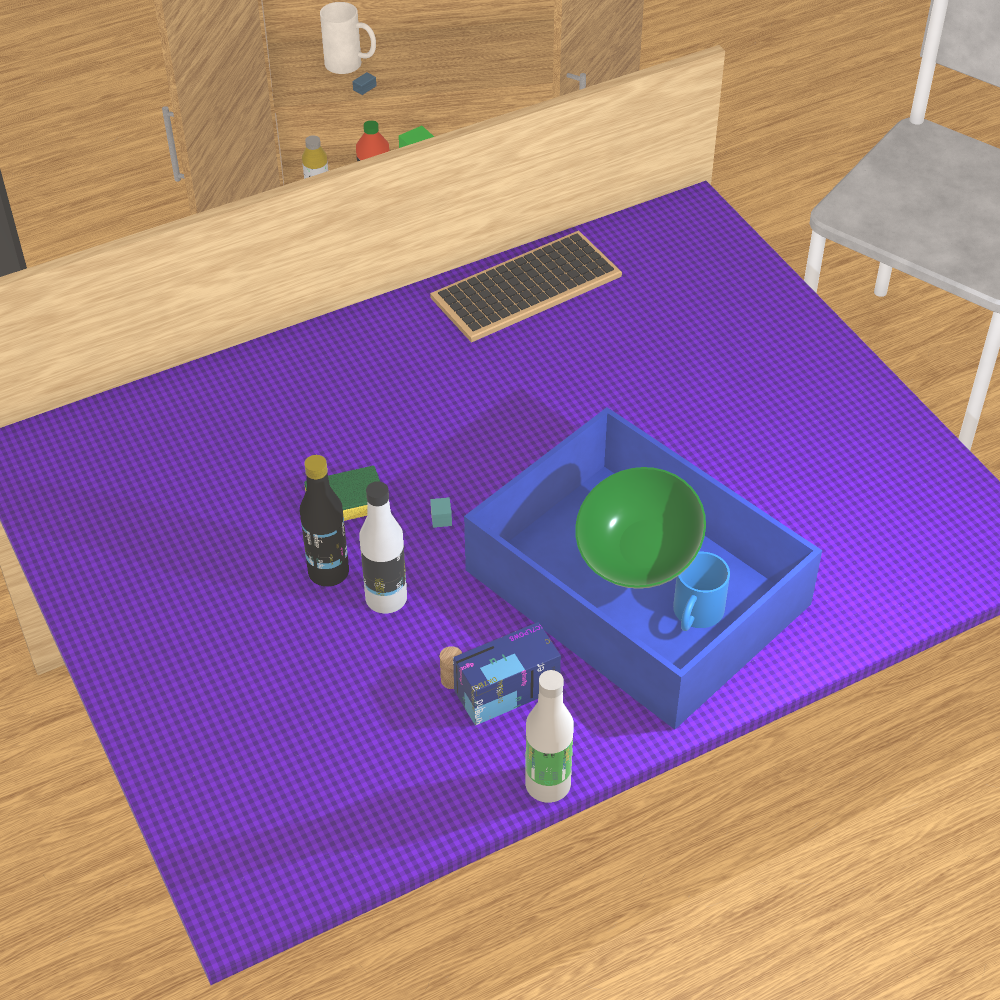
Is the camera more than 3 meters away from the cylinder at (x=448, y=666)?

Nope.

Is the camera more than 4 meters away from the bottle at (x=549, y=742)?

Nope.

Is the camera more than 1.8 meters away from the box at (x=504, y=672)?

Yep.

